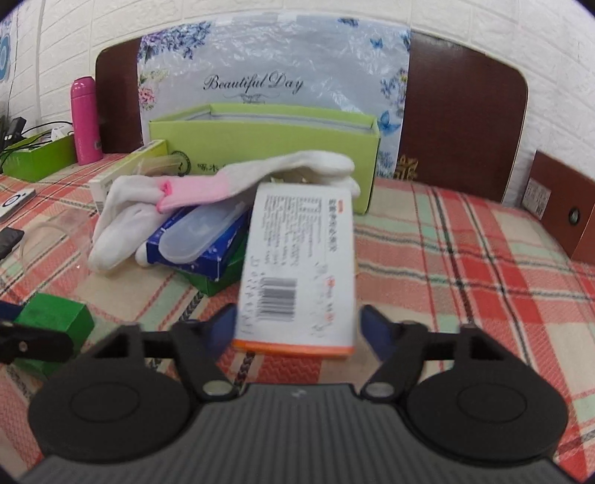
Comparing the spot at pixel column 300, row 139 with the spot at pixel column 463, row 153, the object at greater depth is the spot at pixel column 463, row 153.
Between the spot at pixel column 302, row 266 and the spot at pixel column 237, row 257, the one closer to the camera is the spot at pixel column 302, row 266.
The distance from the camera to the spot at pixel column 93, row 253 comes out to 18 cm.
